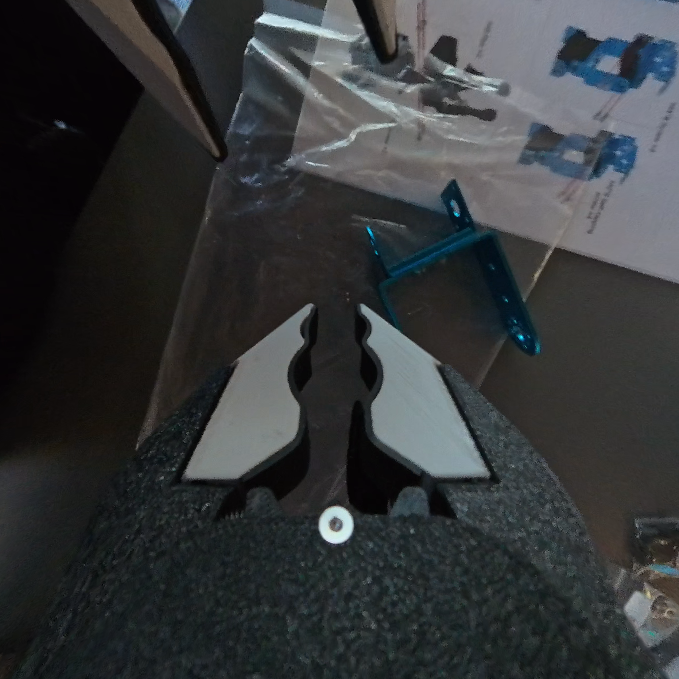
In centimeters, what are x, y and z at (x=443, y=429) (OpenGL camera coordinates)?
(2.6, -2.2, -7.4)

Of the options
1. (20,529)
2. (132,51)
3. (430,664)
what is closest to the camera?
(430,664)

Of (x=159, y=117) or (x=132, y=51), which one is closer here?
(x=132, y=51)

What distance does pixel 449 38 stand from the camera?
13.8 centimetres

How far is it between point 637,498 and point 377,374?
0.20m

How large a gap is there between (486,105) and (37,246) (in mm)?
249

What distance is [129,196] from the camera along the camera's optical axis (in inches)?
6.30

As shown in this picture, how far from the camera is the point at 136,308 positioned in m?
0.17

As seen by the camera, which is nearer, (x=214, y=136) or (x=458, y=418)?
(x=458, y=418)

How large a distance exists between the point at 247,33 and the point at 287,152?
5.7 centimetres

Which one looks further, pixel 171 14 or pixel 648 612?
pixel 648 612

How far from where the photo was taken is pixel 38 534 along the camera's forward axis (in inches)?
7.99

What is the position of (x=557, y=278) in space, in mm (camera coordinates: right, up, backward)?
(114, 32, -153)

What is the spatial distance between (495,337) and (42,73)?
256 millimetres

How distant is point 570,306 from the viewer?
0.15m

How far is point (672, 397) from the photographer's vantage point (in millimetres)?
159

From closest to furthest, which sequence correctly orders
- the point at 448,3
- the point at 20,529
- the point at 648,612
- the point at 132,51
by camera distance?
the point at 132,51
the point at 448,3
the point at 648,612
the point at 20,529

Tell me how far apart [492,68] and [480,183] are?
0.05 m

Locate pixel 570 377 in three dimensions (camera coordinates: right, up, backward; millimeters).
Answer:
(127, -21, -161)

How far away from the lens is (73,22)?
13.3cm

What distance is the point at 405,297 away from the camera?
0.525ft

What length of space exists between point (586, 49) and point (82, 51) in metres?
0.24

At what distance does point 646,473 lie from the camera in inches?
6.58
